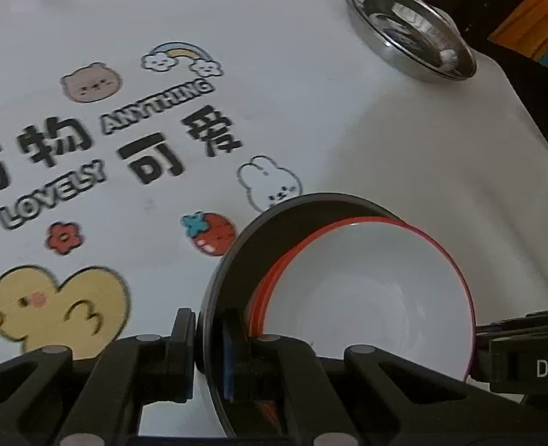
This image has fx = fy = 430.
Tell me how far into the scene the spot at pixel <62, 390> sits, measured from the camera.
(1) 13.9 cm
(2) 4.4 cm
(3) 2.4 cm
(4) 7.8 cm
(4)
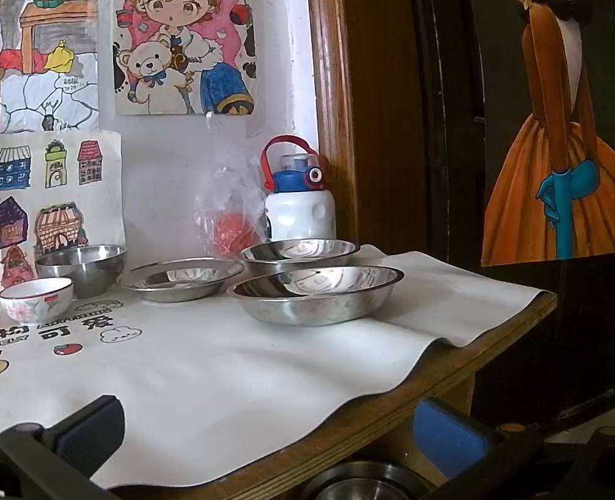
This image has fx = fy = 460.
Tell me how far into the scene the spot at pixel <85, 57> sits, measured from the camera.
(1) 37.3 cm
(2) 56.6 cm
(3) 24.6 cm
(2)
